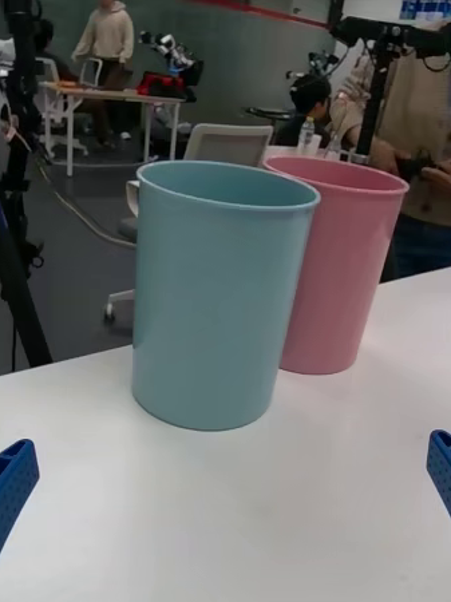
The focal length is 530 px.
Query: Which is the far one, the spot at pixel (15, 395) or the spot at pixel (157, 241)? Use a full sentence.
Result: Looking at the spot at pixel (15, 395) and the spot at pixel (157, 241), the one further back is the spot at pixel (15, 395).
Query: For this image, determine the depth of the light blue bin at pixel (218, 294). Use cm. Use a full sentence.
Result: Seen from the camera, the light blue bin at pixel (218, 294) lies at a depth of 40.1 cm.
